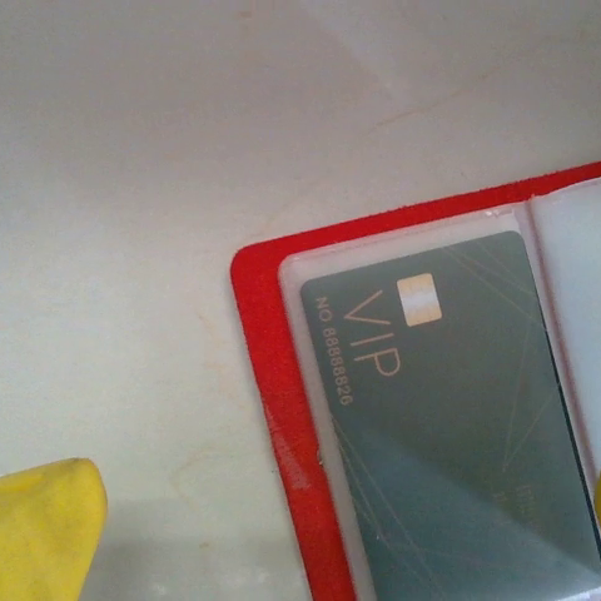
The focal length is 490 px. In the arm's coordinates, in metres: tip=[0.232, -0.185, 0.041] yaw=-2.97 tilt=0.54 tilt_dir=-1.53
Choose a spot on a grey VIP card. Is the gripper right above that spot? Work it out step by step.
Grey VIP card: at (432, 349)
Going straight down, the gripper lands at: (339, 451)
Offset right in the image ≈ 0.024 m
Offset up in the image ≈ 0.024 m
Image right, in the arm's axes = (cos(yaw), sin(yaw)) = (cos(-2.97), sin(-2.97)) = (-0.985, -0.171)
Image up, in the arm's axes = (-sin(yaw), cos(yaw)) = (0.171, -0.985)
Move = offset right × image right + offset up × image up = 0.024 × (-0.985, -0.171) + 0.024 × (0.171, -0.985) = (-0.020, -0.028) m
Goal = tip + move = (0.232, -0.185) + (-0.020, -0.028) = (0.212, -0.213) m
Length of the move = √((-0.020)² + (-0.028)²) = 0.034 m
Lined up (within 0.02 m)? 0.034 ≥ 0.02, so no
